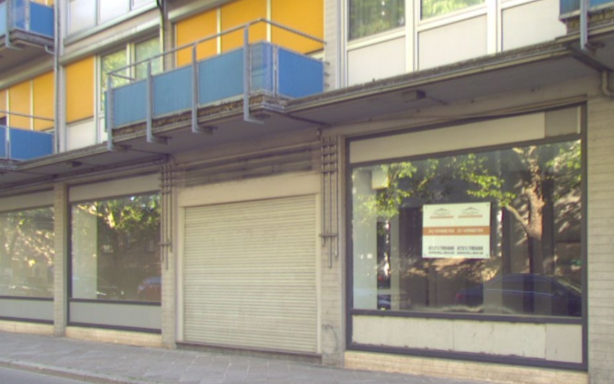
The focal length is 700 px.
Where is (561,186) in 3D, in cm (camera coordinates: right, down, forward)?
(574, -12, 1592)

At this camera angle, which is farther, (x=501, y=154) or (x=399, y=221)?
(x=399, y=221)

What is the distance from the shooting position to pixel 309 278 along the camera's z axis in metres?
10.9

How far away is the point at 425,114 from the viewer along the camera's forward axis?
959 cm

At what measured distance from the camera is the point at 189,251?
12.9 metres

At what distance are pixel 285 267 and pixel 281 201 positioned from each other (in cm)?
105

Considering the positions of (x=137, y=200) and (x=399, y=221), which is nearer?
(x=399, y=221)

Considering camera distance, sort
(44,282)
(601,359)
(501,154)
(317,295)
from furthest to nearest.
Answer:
(44,282)
(317,295)
(501,154)
(601,359)

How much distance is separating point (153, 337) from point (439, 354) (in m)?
6.38

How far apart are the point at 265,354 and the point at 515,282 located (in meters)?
6.08

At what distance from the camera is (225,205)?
12289 millimetres

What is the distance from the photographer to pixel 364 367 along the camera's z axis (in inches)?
392

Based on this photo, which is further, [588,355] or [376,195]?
[376,195]

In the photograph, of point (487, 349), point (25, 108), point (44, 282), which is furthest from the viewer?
point (44, 282)

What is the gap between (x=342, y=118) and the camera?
404 inches

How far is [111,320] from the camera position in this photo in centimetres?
1441

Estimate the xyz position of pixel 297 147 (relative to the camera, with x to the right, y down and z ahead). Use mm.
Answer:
(-158, -663, 11245)

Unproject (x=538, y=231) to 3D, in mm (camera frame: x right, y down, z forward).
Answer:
(5391, 890, 16357)

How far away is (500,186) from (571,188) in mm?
2915

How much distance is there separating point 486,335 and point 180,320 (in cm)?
616

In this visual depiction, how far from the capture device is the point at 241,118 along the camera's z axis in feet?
33.3

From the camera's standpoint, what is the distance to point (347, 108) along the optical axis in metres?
9.69

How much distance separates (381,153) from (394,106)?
2.65ft
